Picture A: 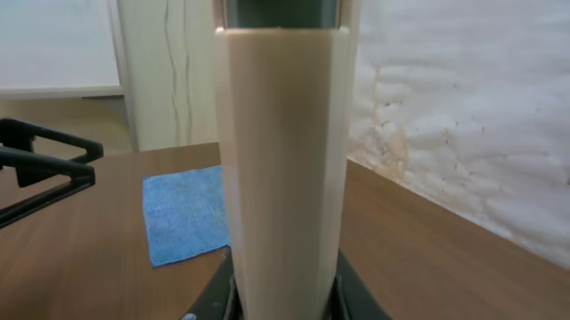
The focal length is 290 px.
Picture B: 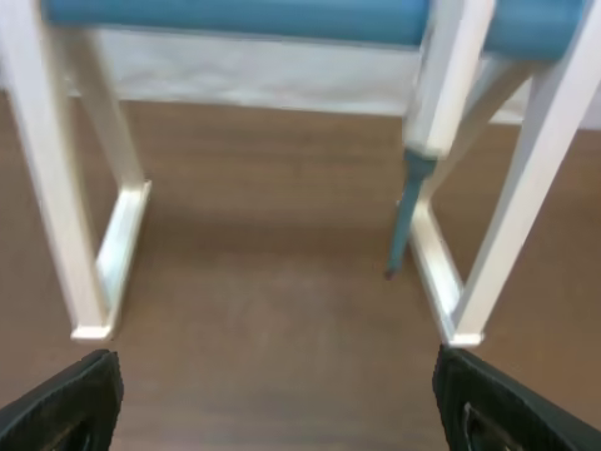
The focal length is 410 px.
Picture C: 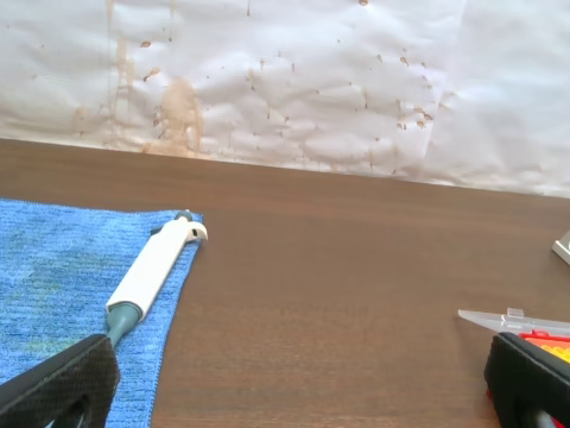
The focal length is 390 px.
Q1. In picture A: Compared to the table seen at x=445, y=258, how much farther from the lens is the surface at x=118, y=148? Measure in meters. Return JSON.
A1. {"estimate_m": 0.890}

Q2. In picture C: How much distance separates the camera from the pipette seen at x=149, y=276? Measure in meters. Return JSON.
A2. {"estimate_m": 0.332}

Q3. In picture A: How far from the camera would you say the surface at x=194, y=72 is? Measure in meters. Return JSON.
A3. {"estimate_m": 1.303}

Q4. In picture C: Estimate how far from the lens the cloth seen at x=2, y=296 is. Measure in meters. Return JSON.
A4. {"estimate_m": 0.314}

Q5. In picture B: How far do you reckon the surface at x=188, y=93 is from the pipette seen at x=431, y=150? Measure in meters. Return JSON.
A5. {"estimate_m": 0.408}

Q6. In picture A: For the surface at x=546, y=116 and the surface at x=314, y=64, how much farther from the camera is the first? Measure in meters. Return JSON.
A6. {"estimate_m": 0.338}

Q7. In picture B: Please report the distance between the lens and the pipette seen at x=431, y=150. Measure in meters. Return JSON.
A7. {"estimate_m": 0.207}

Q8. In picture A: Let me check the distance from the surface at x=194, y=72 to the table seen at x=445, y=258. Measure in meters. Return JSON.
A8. {"estimate_m": 1.219}

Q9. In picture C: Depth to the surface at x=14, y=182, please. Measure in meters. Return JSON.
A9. {"estimate_m": 0.476}

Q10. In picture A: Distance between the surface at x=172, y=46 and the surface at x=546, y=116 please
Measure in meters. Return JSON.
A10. {"estimate_m": 1.260}

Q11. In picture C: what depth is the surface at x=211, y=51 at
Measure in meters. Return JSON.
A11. {"estimate_m": 0.543}

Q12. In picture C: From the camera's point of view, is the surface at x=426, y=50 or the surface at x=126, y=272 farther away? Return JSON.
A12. {"estimate": "surface at x=426, y=50"}

